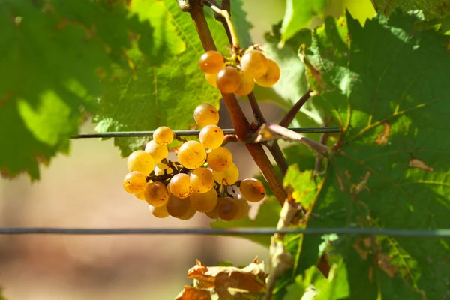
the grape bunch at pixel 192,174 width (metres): 0.072
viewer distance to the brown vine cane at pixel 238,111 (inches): 16.8
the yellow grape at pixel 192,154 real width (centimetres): 1.5
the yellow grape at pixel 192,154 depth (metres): 0.427
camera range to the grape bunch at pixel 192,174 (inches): 16.8
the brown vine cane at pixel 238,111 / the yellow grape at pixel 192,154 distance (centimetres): 3.2
